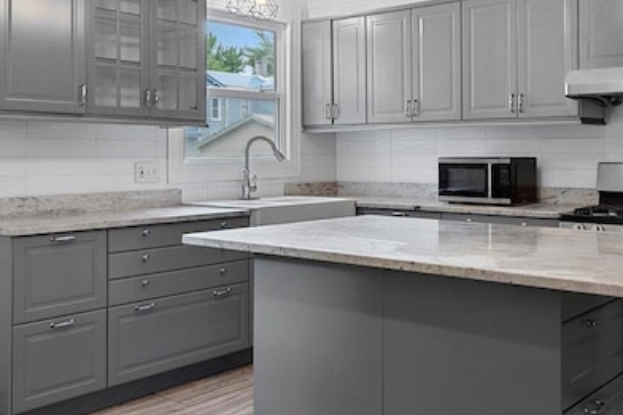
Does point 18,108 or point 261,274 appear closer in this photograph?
point 261,274

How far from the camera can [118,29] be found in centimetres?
405

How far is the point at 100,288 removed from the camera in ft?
12.3

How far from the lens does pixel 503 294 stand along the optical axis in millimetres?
2238

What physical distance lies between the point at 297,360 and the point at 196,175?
2432 millimetres

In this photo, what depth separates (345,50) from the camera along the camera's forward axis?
5422 millimetres

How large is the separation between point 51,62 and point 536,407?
9.29ft

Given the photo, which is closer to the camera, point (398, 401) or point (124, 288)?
point (398, 401)

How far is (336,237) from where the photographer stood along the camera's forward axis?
2.73 m

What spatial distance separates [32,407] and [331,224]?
63.7 inches

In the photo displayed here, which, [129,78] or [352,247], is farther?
[129,78]

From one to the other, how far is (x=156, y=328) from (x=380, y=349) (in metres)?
1.79

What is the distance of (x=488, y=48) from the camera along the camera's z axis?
15.1 ft

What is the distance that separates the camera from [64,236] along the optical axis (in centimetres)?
359

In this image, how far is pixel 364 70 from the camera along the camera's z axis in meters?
5.30

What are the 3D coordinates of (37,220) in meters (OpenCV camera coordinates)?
(-1.38, 0.06, 3.82)

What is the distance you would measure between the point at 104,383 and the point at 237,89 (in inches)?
91.8

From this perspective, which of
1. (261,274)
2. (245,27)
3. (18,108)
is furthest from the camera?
(245,27)

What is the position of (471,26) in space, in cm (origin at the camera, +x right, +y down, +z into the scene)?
(103, -117, 467)

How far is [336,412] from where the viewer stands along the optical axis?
2.69m

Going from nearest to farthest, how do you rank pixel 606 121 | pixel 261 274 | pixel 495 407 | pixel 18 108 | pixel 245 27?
pixel 495 407 < pixel 261 274 < pixel 18 108 < pixel 606 121 < pixel 245 27

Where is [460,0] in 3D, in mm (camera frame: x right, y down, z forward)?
(969, -1347, 4722)

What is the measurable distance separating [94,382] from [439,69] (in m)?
2.84
